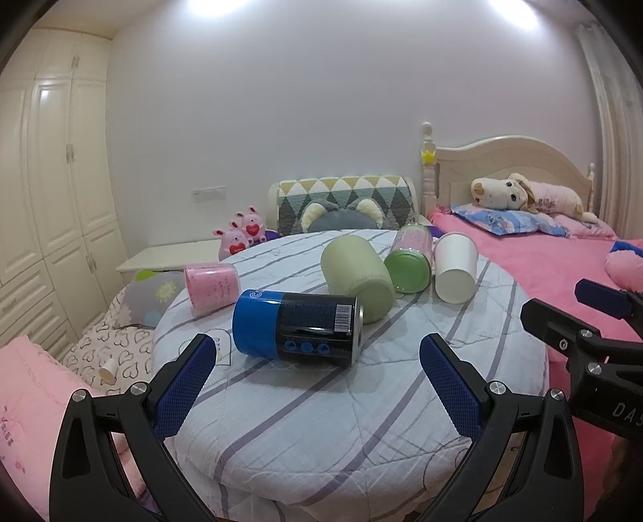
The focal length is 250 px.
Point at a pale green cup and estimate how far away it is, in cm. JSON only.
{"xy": [356, 276], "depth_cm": 25.3}
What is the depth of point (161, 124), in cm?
116.2
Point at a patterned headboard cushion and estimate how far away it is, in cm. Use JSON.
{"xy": [345, 200], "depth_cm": 111.9}
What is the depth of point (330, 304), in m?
0.202
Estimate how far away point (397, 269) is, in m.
0.305
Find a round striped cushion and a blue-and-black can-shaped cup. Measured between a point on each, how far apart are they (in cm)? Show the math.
Round striped cushion: pixel (321, 421), depth ≈ 15.8 cm
Blue-and-black can-shaped cup: pixel (297, 327), depth ≈ 19.4 cm
Difference across the image ≈ 6.9 cm
Depth difference = 19.4 - 15.8 = 3.6 cm
Total distance = √(difference across the image² + depth difference²) = √(6.9² + 3.6²) = 7.8 cm
